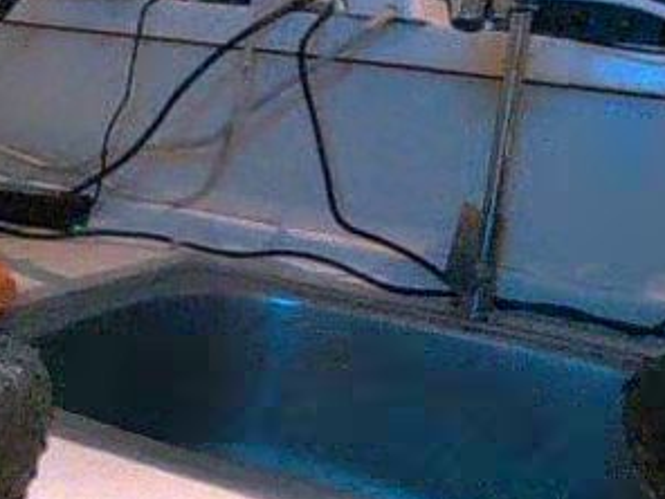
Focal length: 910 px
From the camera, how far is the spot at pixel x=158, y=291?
approx. 27.5 in
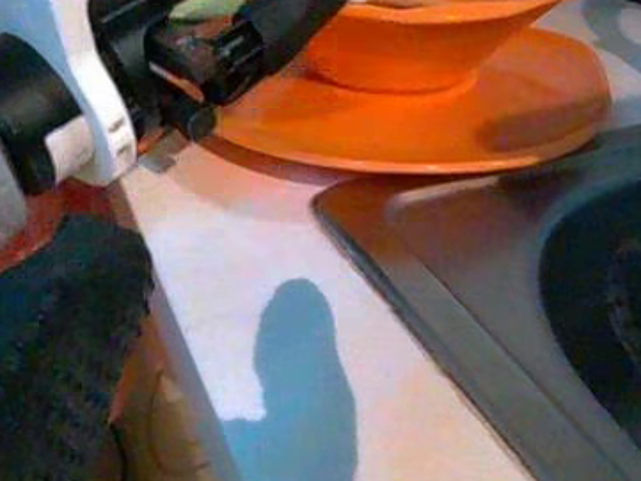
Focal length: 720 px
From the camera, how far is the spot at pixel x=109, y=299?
approx. 3.5 in
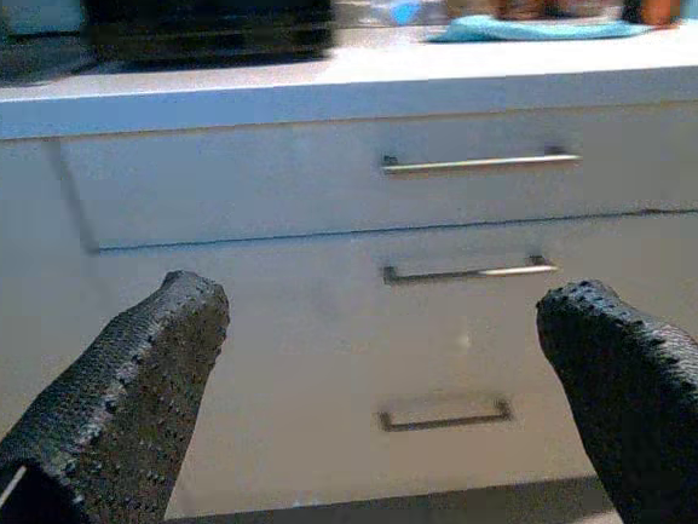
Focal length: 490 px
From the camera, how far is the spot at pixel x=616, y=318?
approx. 3.1 in
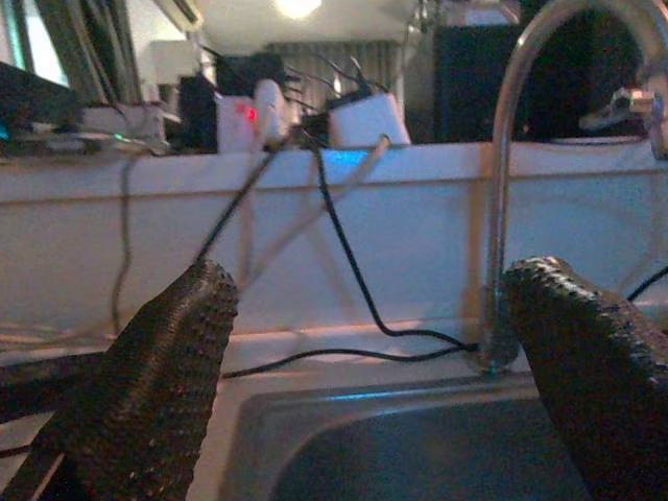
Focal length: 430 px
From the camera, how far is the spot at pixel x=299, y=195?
approx. 16.3 in
